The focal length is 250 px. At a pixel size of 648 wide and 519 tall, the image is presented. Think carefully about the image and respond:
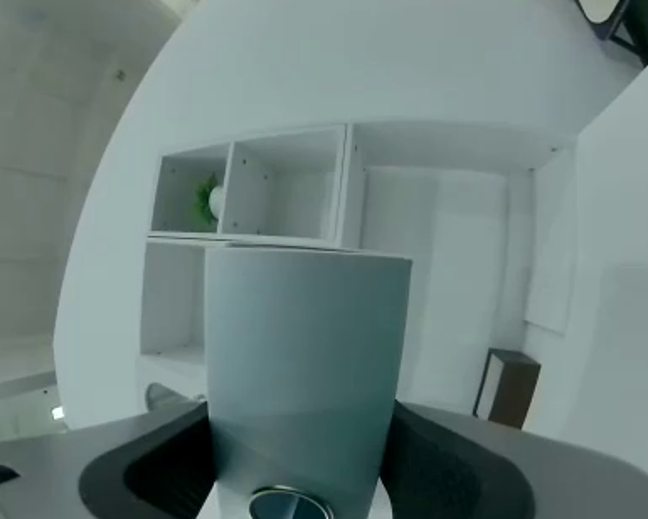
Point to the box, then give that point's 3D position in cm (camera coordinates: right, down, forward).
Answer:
(505,385), at (43.8, 28.6, 50.0)

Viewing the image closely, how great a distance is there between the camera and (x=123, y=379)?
3.570 feet

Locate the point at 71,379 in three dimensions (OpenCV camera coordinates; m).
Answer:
(-2.017, 0.943, 1.339)

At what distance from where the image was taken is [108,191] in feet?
4.118

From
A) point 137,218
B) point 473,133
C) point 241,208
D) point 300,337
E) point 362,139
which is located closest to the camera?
point 300,337

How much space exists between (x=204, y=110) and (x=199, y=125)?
0.081 m

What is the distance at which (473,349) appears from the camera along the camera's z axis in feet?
2.120

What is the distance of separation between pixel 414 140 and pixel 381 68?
1.406 ft

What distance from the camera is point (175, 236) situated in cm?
68.2

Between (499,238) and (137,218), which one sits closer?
(499,238)

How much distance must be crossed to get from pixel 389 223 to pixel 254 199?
418 millimetres

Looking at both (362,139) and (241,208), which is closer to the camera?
(362,139)

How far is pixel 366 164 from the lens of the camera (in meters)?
0.773

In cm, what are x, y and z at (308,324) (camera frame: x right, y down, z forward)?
(-0.4, 1.8, 7.0)

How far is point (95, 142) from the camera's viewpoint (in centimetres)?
307.5

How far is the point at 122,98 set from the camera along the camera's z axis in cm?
336.1

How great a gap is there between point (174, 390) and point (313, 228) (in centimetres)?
67.2

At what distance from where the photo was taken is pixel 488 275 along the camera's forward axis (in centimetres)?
65.4
